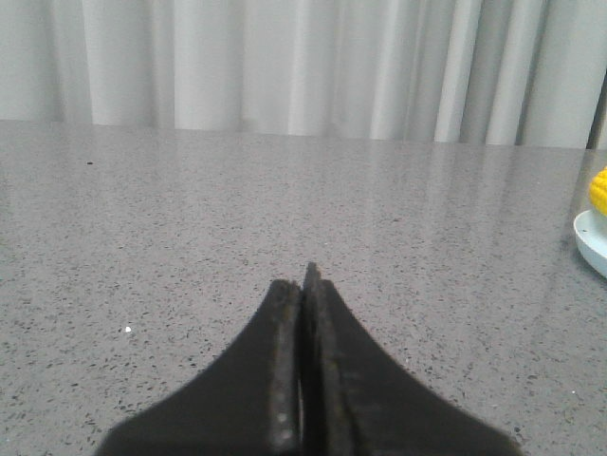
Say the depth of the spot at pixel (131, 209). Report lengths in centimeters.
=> Somewhere near 42.2cm.
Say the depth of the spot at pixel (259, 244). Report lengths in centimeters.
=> Somewhere near 36.5cm.
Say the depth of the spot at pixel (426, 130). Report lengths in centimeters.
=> Somewhere near 75.5cm.
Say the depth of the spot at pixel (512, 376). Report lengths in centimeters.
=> Somewhere near 23.9cm.
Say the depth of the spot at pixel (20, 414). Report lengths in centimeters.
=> Somewhere near 20.1cm.
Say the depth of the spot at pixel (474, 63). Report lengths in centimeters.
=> Somewhere near 72.0cm.
